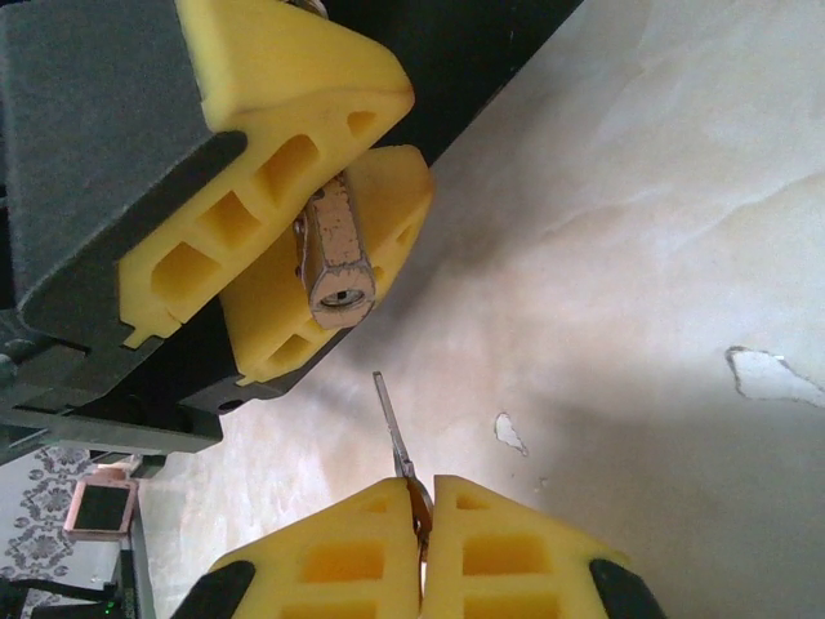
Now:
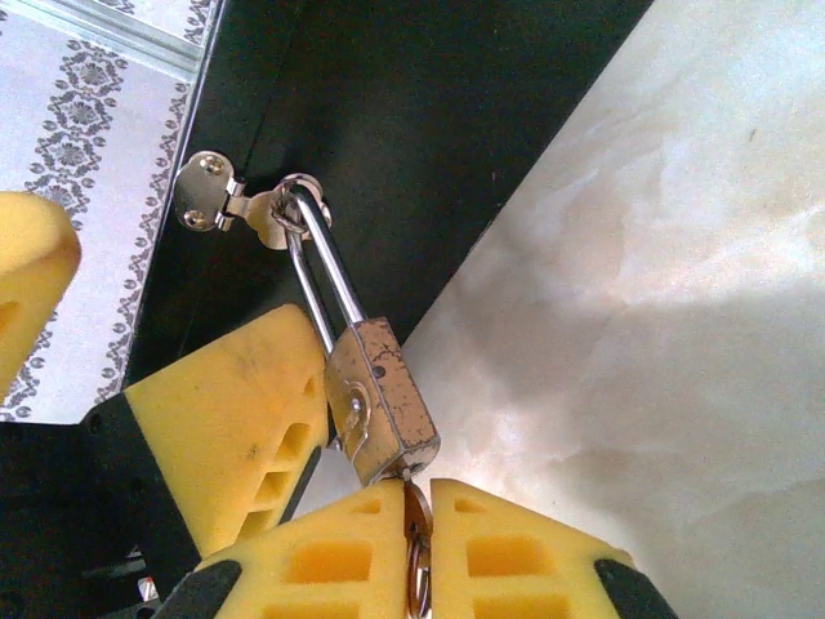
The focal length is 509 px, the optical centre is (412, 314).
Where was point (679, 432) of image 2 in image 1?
[677, 173]
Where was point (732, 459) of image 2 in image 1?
[726, 183]
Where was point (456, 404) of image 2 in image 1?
[456, 208]
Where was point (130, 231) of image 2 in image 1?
hidden
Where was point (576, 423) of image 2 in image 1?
[575, 192]
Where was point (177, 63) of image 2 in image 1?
out of view
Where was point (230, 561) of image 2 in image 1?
on the gripper
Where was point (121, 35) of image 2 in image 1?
out of view
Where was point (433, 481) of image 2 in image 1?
on the gripper
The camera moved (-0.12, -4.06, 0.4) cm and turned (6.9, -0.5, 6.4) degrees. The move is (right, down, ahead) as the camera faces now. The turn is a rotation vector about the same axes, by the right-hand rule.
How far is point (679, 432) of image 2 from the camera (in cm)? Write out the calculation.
Match in image 1: (677, 173)
Lens distortion: small
With the camera's turn undone = (677, 173) rotated by (-6.9, 0.5, -6.4) degrees = (661, 209)
Shift in y = 209 - 432 = -223 px
Pixels from centre = 209 - 314 = -105 px
Depth = (focal length * move down - pixels from centre * move ahead) / shift = (509 * (-4.06) - (-105) * 0.4) / (-223) = (-2066.54 - (-42)) / (-223) = -2024.54 / (-223) = 9.1 cm
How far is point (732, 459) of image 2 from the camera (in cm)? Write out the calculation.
Match in image 1: (726, 183)
Lens distortion: small
With the camera's turn undone = (726, 183) rotated by (-6.9, 0.5, -6.4) degrees = (711, 213)
Shift in y = 213 - 459 = -246 px
Pixels from centre = 213 - 314 = -101 px
Depth = (focal length * move down - pixels from centre * move ahead) / shift = (509 * (-4.06) - (-101) * 0.4) / (-246) = (-2066.54 - (-40.4)) / (-246) = -2026.14 / (-246) = 8.2 cm
